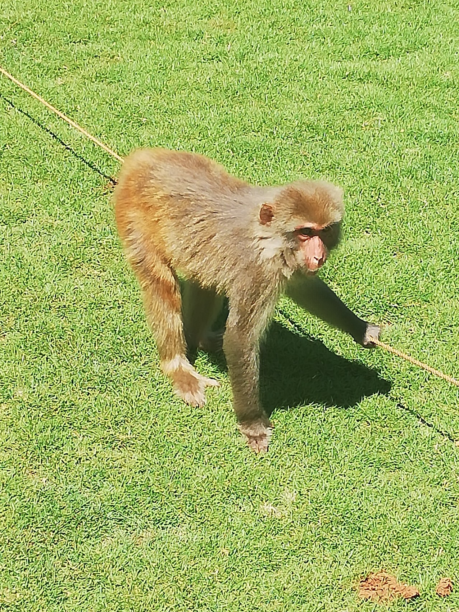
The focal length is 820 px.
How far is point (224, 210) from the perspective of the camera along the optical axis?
4.45 m

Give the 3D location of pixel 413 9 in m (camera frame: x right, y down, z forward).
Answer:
(1.98, -3.19, 8.91)

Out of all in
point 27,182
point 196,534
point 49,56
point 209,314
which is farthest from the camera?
point 49,56

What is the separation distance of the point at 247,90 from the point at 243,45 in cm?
84

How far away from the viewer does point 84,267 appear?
5706 millimetres

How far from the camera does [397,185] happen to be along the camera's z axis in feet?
21.2

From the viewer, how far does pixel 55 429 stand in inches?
182

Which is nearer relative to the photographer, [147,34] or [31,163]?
[31,163]

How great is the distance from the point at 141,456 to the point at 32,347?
43.4 inches

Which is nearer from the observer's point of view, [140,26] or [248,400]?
[248,400]

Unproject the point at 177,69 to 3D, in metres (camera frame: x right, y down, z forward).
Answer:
(-0.48, -2.19, 7.77)

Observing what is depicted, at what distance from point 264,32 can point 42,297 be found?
4.27 meters

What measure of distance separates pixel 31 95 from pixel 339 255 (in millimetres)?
3131

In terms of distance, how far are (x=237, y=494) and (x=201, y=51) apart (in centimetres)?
509

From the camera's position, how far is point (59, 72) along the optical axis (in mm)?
7703

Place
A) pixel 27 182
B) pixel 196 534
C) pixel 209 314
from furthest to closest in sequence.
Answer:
pixel 27 182 → pixel 209 314 → pixel 196 534

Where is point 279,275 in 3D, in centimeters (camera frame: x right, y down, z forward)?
(25, -16, 419)

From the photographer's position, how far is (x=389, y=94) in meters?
7.54

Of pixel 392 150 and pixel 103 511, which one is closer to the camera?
pixel 103 511

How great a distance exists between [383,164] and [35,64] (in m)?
3.38

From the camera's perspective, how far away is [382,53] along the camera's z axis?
8129mm

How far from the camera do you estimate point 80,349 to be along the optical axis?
5099 millimetres

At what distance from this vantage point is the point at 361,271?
18.7ft
